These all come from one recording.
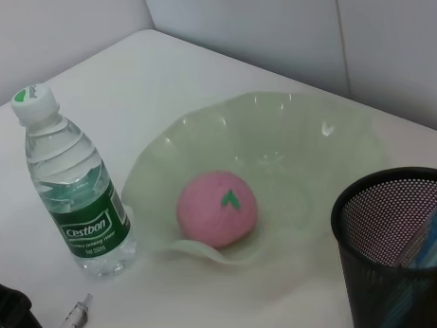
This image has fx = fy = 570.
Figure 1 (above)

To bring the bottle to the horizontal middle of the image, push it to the right.
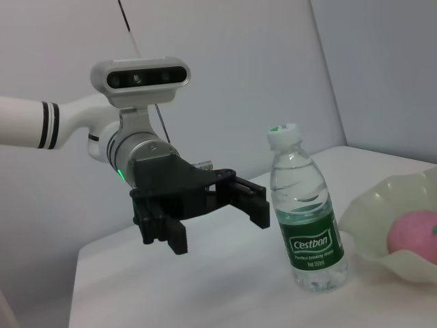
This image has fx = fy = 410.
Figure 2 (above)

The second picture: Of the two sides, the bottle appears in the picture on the right.
